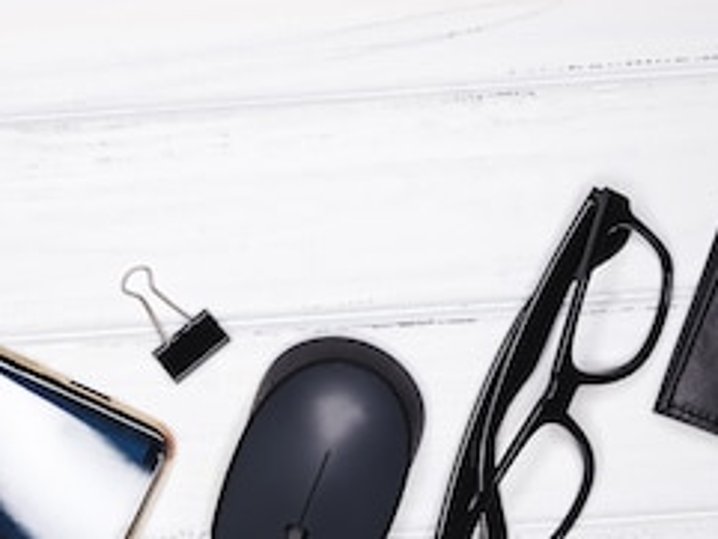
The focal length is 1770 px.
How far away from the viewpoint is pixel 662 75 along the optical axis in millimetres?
959

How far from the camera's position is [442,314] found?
0.96 m

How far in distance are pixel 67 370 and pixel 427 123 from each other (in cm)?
23

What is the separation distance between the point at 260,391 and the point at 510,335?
0.45 ft

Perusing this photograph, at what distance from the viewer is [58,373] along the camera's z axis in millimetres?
945

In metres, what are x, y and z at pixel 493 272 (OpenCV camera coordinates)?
(0.07, 0.00, 0.96)

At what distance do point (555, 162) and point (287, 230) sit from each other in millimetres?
149

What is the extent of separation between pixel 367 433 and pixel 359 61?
0.65 feet

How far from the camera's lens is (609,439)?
970mm

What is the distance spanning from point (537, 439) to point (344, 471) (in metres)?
0.12

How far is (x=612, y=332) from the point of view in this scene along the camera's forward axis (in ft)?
3.19

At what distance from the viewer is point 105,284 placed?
945mm

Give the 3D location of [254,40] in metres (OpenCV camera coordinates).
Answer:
(-0.06, -0.12, 0.94)

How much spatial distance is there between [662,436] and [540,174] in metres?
0.16

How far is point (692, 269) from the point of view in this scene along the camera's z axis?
0.97 meters

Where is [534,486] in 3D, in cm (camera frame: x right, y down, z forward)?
(9, 12, 97)

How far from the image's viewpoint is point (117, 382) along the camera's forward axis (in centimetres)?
95

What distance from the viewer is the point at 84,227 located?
37.1 inches
